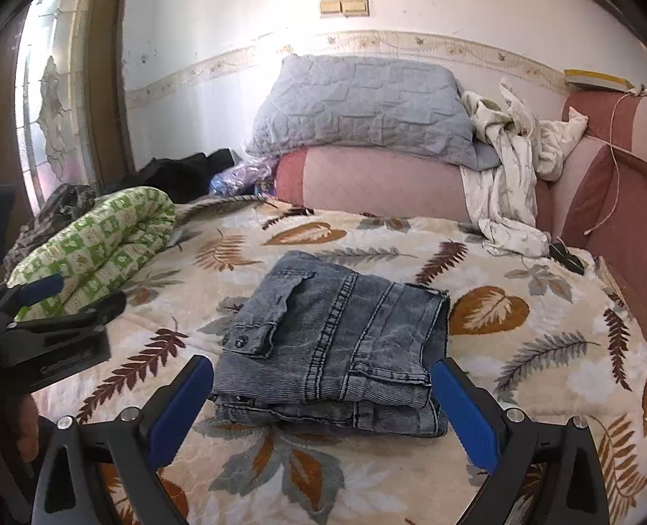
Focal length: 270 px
**Question:** At what distance from the camera does the spot at pixel (143, 268) appear? (in m) Digits only.
**Answer:** 0.483

**Question:** Quick one: depth of the spot at pixel (310, 114)? (in m) Digits only.
**Answer:** 0.623

**Question:** Estimate depth: the spot at pixel (431, 230). (in m) Digits only.
**Answer:** 0.597

**Question:** Does the gap between the lens and the spot at pixel (389, 378) exceed 0.4 meters? Reply YES or NO.
**Answer:** NO

